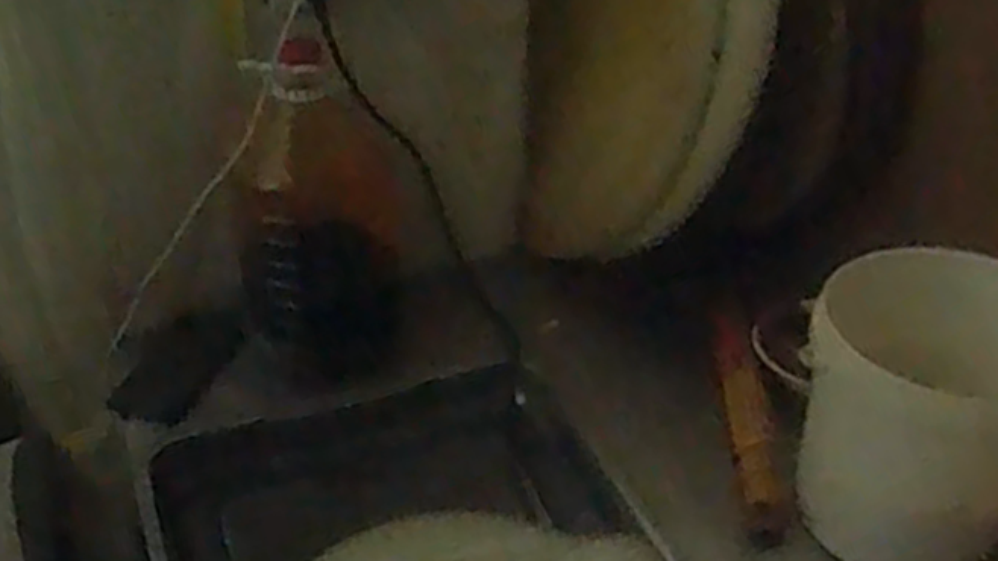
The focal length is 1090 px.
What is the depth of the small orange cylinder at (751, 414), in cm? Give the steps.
Opposite edges: (728, 313), (774, 545)
True span: about 21.3 cm
Apparent span = sqrt((774 - 728)^2 + (545 - 313)^2) = 237 px
Distance = focal length * true span / apparent span = 1090 * 21.3 / 237 = 98.0 cm
